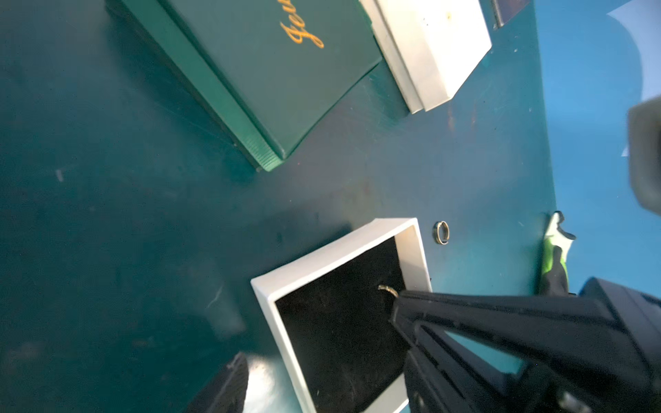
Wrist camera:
From the camera, how far is pixel (252, 295)?
(a) 0.187m
(b) 0.041m
(c) 0.068m
(d) 0.113m
=> d
How much farther than pixel (353, 261) is pixel (387, 107) from the camera?
(a) 0.024m
(b) 0.101m
(c) 0.050m
=> c
From this vantage point, how far off is pixel (108, 395)?
(a) 0.282m
(b) 0.083m
(c) 0.520m
(d) 0.153m
=> b
what depth is pixel (257, 237) at
(a) 0.115m
(b) 0.064m
(c) 0.035m
=> a
Determine whether pixel (329, 68) is positioned at a distance of less than 0.059m from the camera.
(a) No
(b) Yes
=> a
Find the depth of pixel (227, 338).
(a) 0.039m
(b) 0.106m
(c) 0.065m
=> b
Measure pixel (257, 237) to pixel (252, 295), straight line.
(a) 0.026m
(b) 0.014m
=> a
